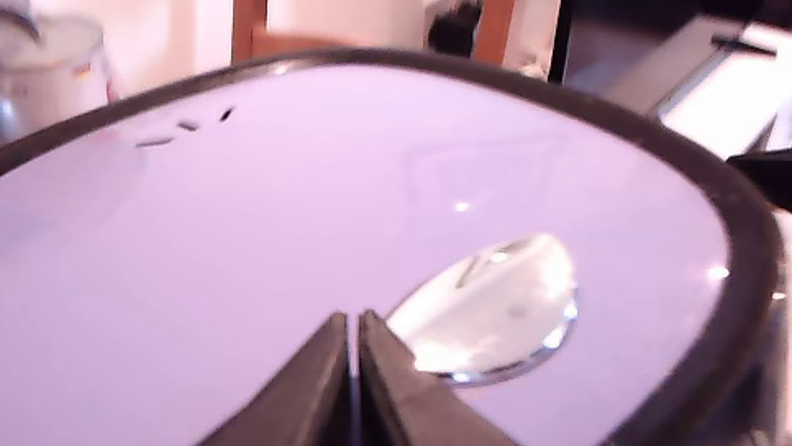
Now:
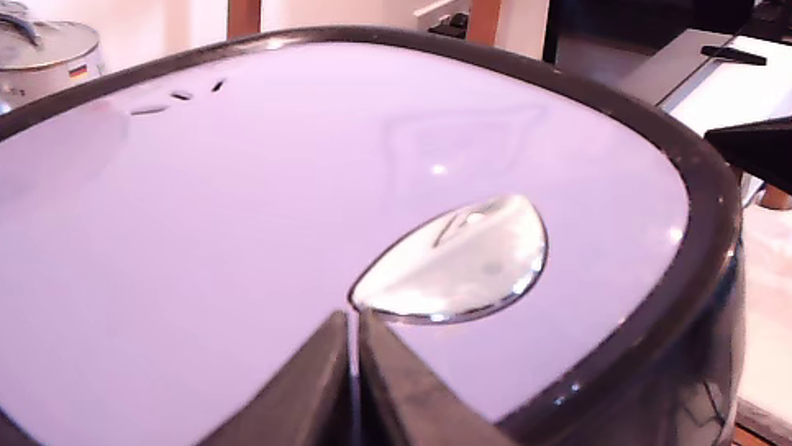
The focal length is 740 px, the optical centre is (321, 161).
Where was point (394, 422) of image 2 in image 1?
on the gripper
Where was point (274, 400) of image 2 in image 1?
on the gripper
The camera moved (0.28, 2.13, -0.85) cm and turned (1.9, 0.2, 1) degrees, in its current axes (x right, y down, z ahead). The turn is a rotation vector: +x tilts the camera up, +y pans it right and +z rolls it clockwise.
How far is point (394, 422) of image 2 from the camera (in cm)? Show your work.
In image 1: it moves with the camera, so can't triangulate
Depth by eye ≈ 9.2 cm
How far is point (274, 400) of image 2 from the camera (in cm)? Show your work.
In image 1: it moves with the camera, so can't triangulate
Depth by eye ≈ 9.7 cm
